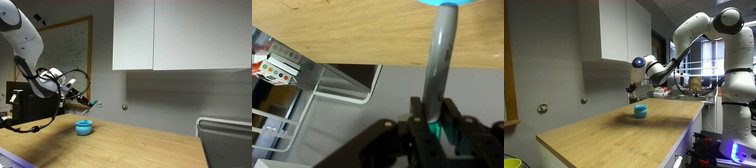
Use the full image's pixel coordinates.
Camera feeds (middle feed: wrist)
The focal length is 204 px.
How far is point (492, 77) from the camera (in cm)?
77.4
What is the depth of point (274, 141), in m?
1.53
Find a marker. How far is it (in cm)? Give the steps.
Pixel: (442, 52)
Endpoints: (428, 61), (449, 65)
Apparent size = √((449 - 428)² + (65 - 61)²) = 21 px
Real size ≈ 1.4 cm
Depth = focal length · real size / apparent size = 204 · 1.4 / 21 = 13.6 cm
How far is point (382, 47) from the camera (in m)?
0.49
